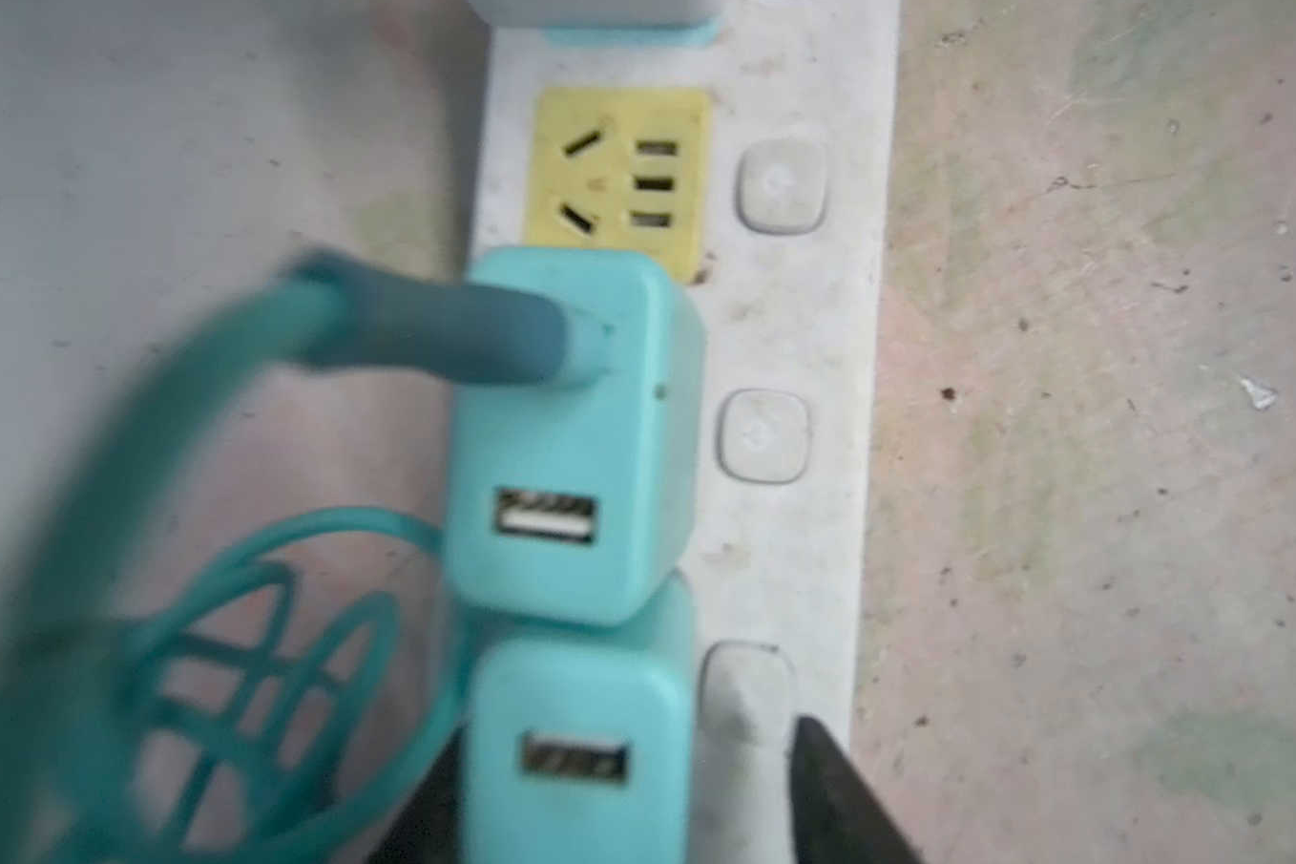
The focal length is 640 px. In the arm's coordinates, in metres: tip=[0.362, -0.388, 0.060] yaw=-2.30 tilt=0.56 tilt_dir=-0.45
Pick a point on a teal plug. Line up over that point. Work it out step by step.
Teal plug: pixel (574, 811)
Where the gripper would land: (639, 729)
Error right in the picture ≈ -0.003 m
Error up in the picture ≈ 0.004 m
Picture right, in the arm's axes = (cos(yaw), sin(yaw)) = (cos(-2.30), sin(-2.30)) = (-0.666, -0.746)
Picture up, in the arm's axes = (-sin(yaw), cos(yaw)) = (0.746, -0.666)
Move = error right × picture right + error up × picture up = -0.003 × (-0.666, -0.746) + 0.004 × (0.746, -0.666) = (0.005, 0.000) m
Goal = tip + move = (0.362, -0.388) + (0.005, 0.000) = (0.367, -0.388) m
Distance to move = √(0.005² + 0.000²) = 0.005 m
Lined up already (within 0.02 m)? 0.005 < 0.02, so yes
